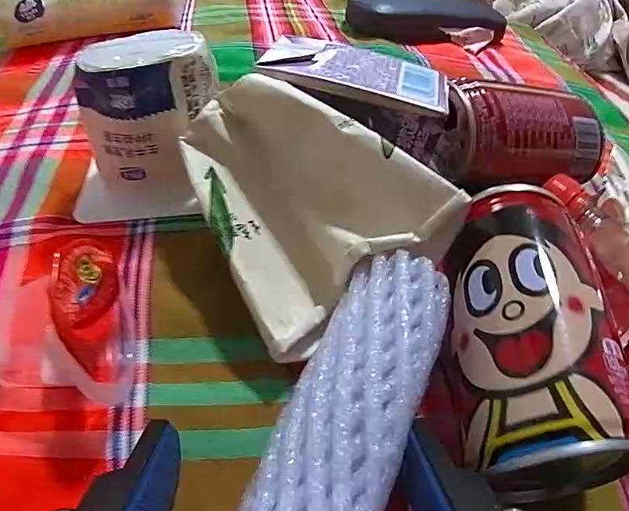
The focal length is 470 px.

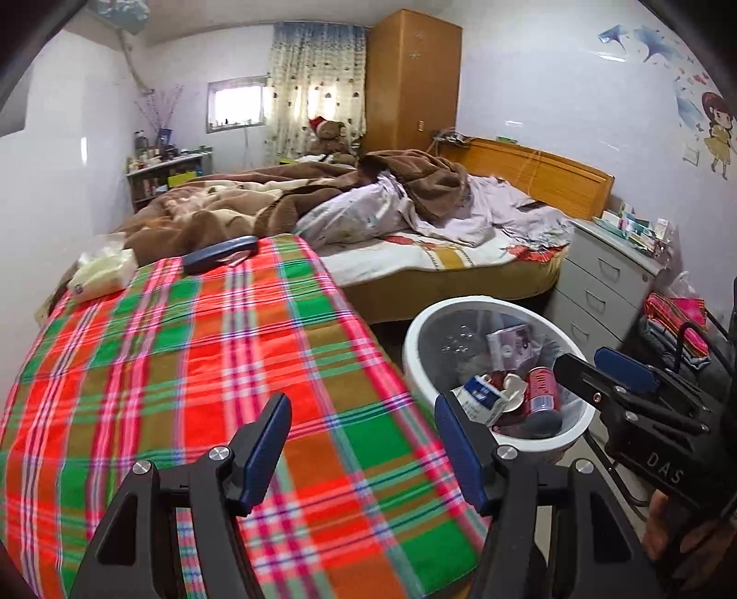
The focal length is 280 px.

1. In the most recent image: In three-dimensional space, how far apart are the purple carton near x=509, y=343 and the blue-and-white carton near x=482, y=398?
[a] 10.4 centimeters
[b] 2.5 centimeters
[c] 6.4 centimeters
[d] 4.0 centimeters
a
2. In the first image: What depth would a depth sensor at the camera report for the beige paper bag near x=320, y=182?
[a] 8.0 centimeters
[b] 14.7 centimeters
b
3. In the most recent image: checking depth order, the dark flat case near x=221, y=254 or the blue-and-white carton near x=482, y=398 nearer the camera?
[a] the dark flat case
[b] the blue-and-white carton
b
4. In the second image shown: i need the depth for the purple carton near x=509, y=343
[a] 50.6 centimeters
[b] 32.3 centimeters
b
